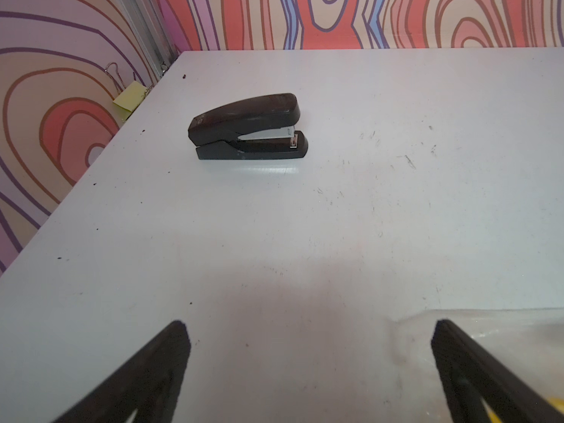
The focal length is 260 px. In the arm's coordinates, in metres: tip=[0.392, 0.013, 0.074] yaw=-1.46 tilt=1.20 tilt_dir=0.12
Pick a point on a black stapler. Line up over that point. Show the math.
Black stapler: pixel (247, 128)
Going straight down, the gripper lands at: (312, 367)
Error right in the image ≈ -0.052 m
Error up in the image ≈ 0.153 m
Image right, in the arm's axes = (cos(yaw), sin(yaw)) = (cos(-1.46), sin(-1.46)) = (0.111, -0.994)
Image up, in the arm's axes = (-sin(yaw), cos(yaw)) = (0.994, 0.111)
Move = error right * image right + error up * image up = -0.052 * (0.111, -0.994) + 0.153 * (0.994, 0.111) = (0.146, 0.069) m
Target = tip + move = (0.392, 0.013) + (0.146, 0.069) = (0.538, 0.082) m
Distance to move = sqrt(0.146^2 + 0.069^2) = 0.161 m
Lined up before moving (within 0.02 m)? 0.161 >= 0.02, so no
